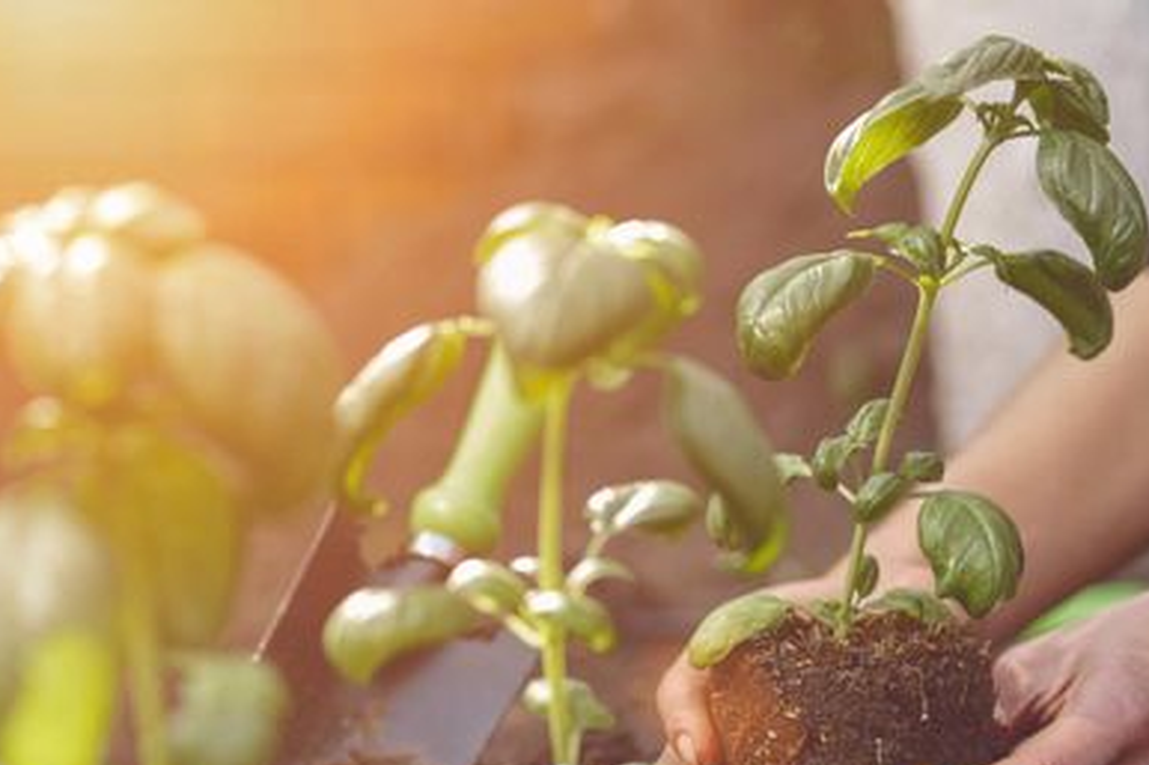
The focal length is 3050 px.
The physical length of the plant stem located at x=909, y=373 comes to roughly 177 millimeters.
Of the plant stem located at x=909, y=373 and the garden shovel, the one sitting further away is the garden shovel.
